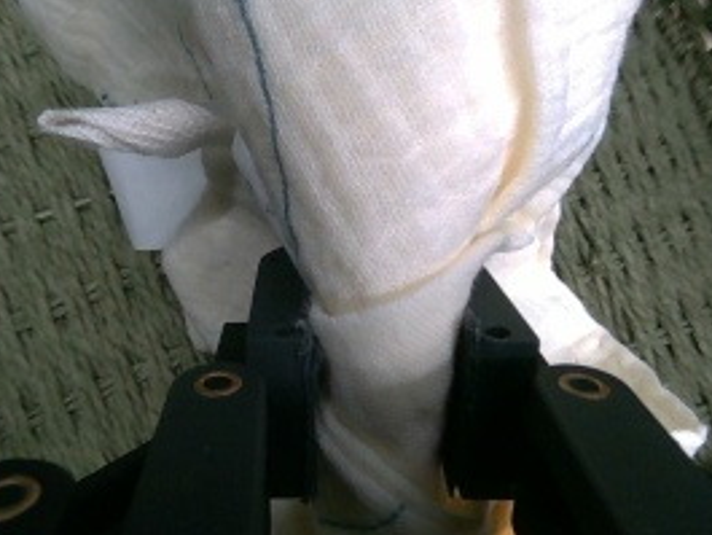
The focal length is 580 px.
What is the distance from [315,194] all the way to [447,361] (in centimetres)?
3.2

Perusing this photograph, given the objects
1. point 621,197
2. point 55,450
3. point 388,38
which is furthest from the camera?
point 621,197

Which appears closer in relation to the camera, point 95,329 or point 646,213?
point 95,329

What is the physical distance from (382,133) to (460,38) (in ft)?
0.048

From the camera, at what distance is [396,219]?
77 millimetres

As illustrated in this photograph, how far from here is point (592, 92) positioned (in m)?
0.087

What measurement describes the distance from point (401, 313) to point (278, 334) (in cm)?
1.8

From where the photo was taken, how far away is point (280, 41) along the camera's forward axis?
0.068 meters

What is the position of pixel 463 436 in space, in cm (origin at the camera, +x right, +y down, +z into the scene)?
(1.5, 2.4, 8.3)

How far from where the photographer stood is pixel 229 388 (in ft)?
0.236

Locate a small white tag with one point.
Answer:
(154,186)

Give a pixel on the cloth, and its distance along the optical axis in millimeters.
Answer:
[377, 135], 73 millimeters

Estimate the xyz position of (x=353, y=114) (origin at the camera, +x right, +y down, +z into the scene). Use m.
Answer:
(0.000, -0.019, 0.072)

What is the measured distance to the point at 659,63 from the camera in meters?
0.202

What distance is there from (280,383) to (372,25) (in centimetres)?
4.7

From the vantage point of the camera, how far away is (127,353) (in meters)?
0.167

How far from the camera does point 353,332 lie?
0.084 m

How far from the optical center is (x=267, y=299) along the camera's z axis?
0.087 m

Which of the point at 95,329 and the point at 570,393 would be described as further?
the point at 95,329
